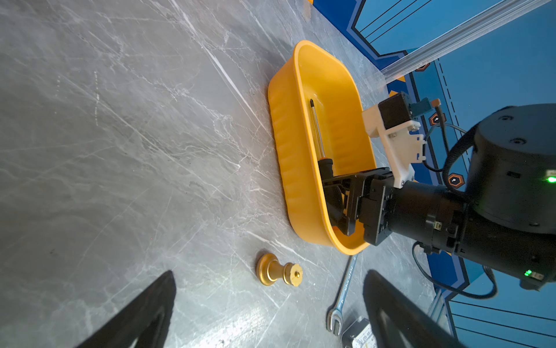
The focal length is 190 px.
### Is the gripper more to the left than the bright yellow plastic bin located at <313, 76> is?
Yes

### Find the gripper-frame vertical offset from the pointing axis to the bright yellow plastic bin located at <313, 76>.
7.5 cm up.

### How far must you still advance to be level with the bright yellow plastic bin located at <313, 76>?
Approx. 26.9 cm.

